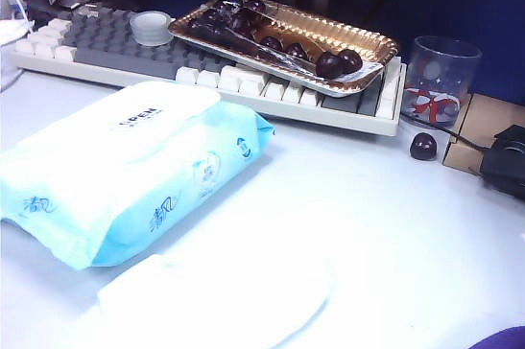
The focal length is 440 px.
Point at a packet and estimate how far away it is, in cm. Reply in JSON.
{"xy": [125, 176], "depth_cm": 28.0}
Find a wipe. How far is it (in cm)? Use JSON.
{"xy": [181, 335], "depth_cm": 24.7}
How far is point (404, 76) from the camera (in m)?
0.517
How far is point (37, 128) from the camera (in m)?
0.409
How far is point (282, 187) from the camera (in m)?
0.391
